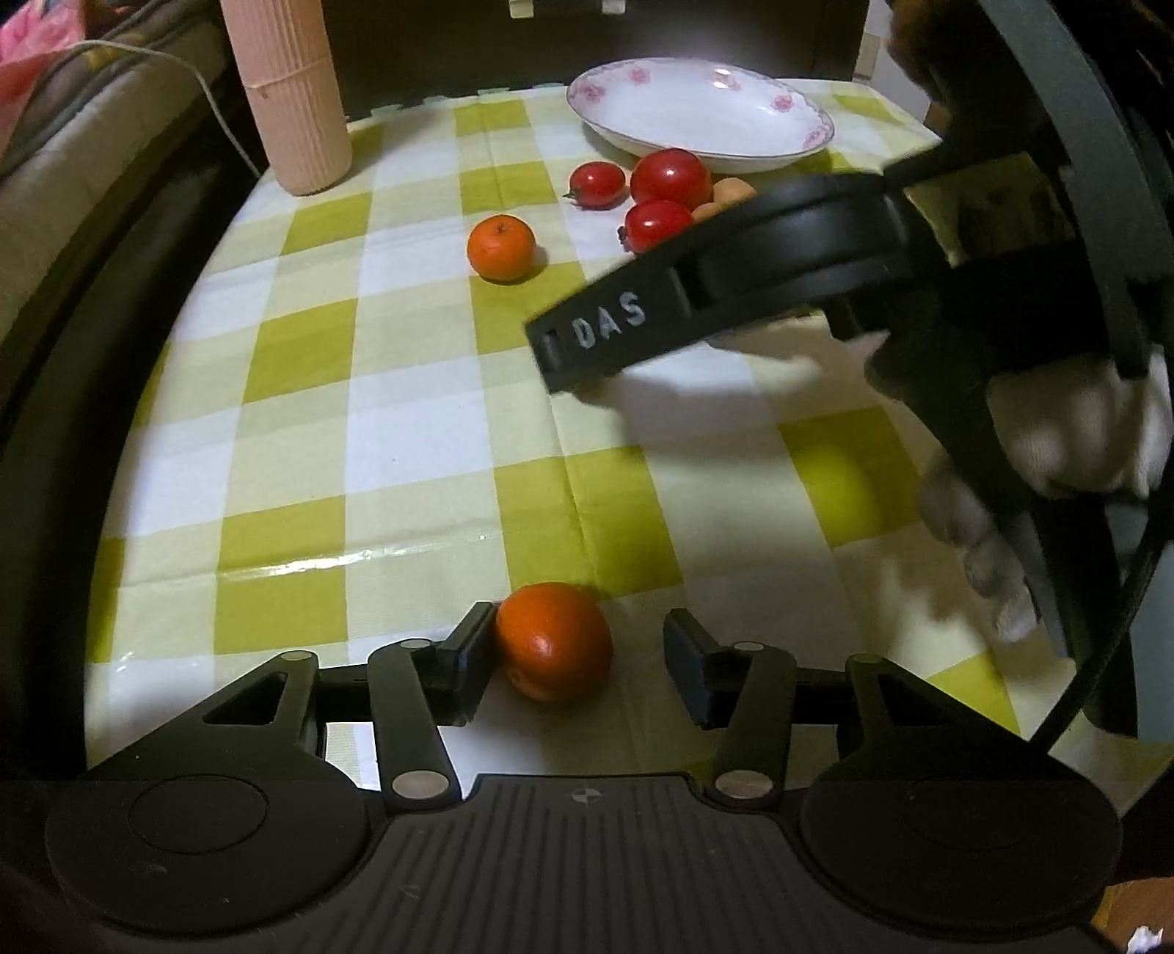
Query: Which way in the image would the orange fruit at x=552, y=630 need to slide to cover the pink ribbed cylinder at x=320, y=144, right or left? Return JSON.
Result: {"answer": "left"}
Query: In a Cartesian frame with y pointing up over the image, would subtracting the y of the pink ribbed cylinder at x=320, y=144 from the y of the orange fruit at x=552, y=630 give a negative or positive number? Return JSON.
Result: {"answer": "negative"}
